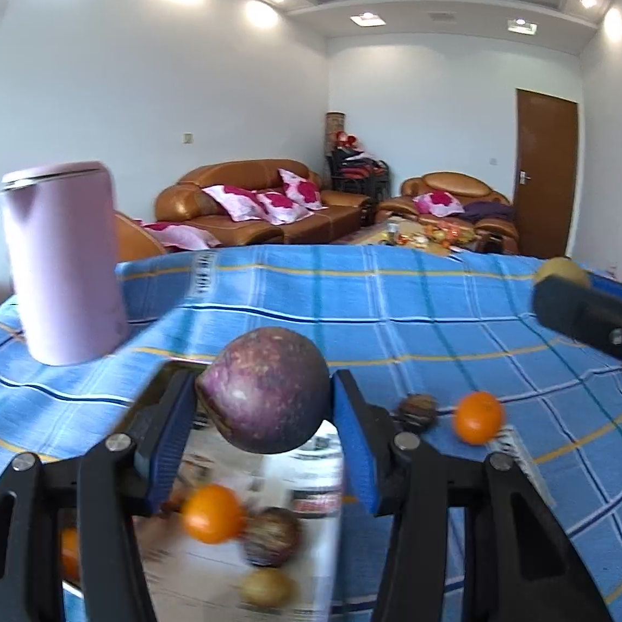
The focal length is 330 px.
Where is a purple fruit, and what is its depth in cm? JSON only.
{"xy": [265, 391], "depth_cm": 10.1}
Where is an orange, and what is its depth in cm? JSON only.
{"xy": [479, 416], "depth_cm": 20.5}
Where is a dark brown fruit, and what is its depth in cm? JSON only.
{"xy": [273, 534], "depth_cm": 14.6}
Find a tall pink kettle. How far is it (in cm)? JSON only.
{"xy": [59, 222], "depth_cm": 27.4}
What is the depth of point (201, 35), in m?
2.273
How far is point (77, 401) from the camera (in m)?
0.268
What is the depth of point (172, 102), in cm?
230.5
